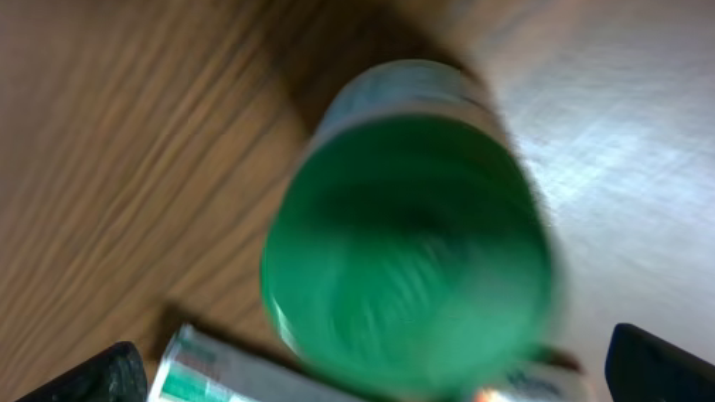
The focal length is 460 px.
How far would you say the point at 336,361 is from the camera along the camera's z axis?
9.6cm

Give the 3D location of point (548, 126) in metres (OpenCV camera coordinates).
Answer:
(0.067, -0.026, 0.161)

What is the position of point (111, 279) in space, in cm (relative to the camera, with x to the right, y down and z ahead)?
(-12.0, 3.8, 22.4)

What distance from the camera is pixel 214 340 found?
232 millimetres

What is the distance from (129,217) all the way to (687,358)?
0.20 metres

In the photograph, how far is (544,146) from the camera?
0.538ft

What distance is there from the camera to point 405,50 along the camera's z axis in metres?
0.15

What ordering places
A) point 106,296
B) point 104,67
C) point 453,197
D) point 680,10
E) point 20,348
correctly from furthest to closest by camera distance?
1. point 20,348
2. point 106,296
3. point 104,67
4. point 680,10
5. point 453,197

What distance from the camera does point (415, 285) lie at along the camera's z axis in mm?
85

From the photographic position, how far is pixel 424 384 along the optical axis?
0.313 feet

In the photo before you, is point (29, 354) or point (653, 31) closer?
point (653, 31)

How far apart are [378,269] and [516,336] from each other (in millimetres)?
31

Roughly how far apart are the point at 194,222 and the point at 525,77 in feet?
0.48

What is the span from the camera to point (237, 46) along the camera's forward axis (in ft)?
0.53

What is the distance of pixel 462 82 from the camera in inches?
5.60

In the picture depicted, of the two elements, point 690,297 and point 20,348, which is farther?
point 20,348

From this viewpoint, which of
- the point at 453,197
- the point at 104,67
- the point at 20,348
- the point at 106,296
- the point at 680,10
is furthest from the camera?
the point at 20,348

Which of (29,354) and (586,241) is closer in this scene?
(586,241)

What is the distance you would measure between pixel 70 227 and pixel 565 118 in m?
0.21

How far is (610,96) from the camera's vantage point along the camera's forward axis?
153mm

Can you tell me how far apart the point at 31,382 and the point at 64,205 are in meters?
0.14

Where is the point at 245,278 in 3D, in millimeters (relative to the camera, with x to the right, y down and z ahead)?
(-51, 36, 212)

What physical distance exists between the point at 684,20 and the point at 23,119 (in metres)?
0.24
